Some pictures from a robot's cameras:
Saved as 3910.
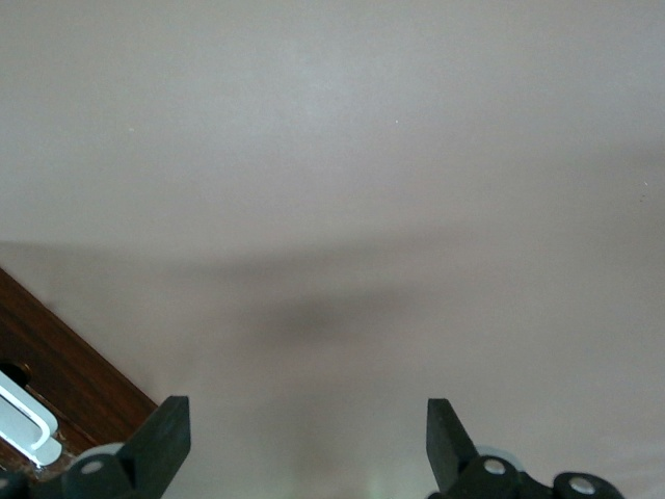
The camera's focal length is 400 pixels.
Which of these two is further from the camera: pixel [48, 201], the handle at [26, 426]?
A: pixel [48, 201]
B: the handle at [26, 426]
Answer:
A
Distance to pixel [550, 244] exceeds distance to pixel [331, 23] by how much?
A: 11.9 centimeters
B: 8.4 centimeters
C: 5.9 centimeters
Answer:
B
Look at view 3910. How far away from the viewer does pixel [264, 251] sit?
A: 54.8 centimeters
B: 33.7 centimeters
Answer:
A
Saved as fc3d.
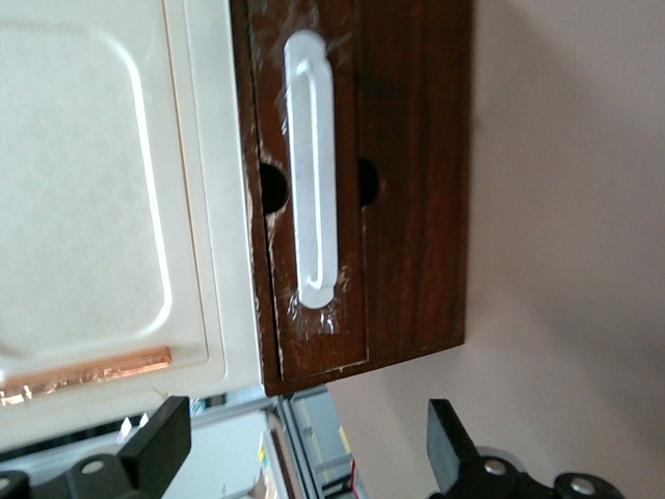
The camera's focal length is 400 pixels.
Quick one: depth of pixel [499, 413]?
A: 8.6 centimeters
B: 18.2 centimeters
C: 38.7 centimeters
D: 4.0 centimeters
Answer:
C
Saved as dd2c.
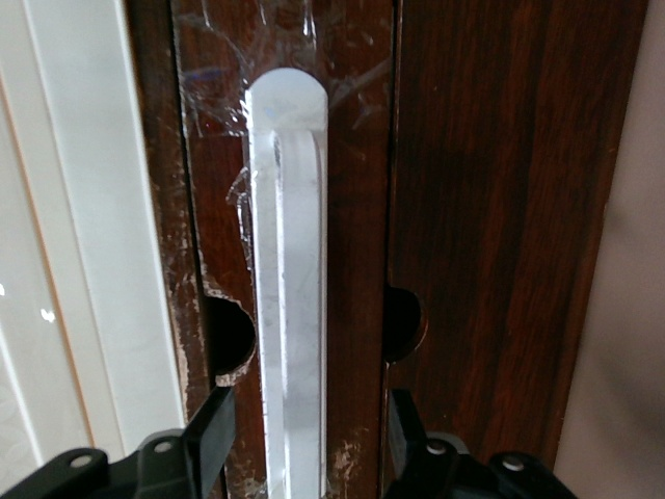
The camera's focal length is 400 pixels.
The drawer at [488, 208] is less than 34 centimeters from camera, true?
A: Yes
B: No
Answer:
A
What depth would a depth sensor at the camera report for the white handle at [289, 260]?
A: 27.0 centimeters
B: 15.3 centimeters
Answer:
B
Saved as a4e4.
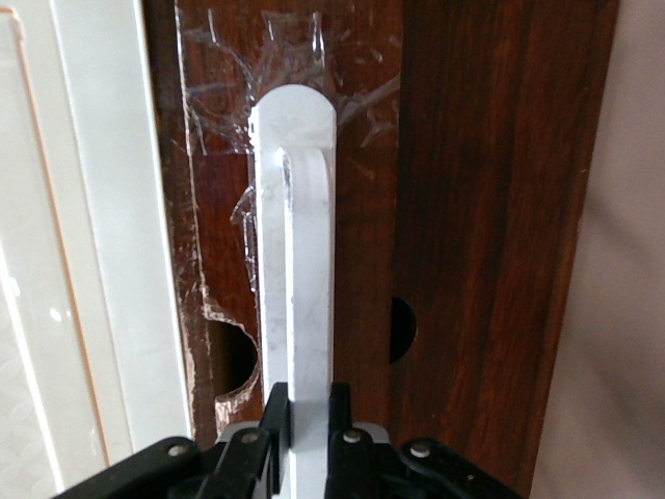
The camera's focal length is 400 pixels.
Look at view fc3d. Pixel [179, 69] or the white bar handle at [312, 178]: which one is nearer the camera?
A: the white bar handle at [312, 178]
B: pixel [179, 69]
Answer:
B
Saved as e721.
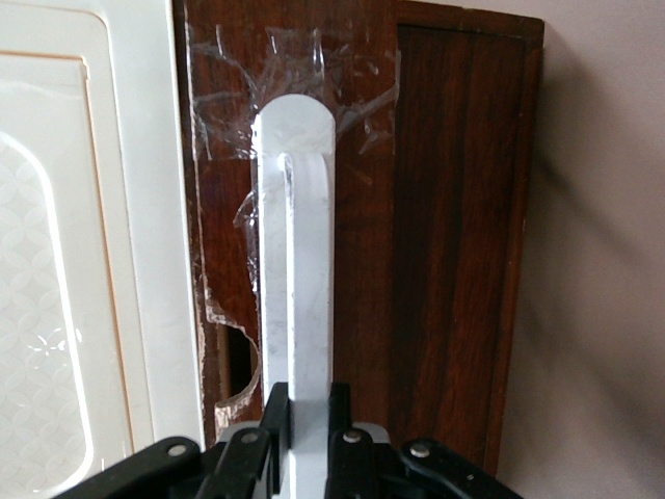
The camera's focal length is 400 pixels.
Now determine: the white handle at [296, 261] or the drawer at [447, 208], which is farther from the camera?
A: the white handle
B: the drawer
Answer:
B
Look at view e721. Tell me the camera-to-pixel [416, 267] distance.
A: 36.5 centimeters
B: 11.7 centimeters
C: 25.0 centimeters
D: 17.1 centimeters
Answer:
C
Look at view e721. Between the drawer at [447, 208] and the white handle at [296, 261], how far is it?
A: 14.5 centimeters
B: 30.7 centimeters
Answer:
A
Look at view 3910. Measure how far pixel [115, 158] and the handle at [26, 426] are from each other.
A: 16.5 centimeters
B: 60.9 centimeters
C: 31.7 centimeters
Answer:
C
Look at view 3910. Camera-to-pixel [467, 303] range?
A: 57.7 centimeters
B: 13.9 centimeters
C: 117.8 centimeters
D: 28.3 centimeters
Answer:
A
